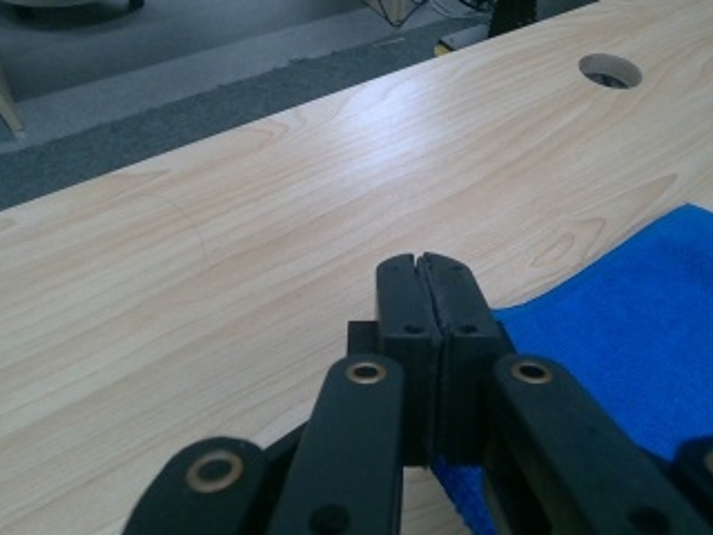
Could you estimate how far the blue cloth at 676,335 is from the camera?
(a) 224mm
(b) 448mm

(a)

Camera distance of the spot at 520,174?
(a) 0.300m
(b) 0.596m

(a)

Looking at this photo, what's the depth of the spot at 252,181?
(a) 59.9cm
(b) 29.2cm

(b)

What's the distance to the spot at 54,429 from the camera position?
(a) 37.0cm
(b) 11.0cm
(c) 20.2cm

(c)

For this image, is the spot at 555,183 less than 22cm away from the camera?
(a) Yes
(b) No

(b)

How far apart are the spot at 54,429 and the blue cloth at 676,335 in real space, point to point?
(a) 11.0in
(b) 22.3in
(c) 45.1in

(a)

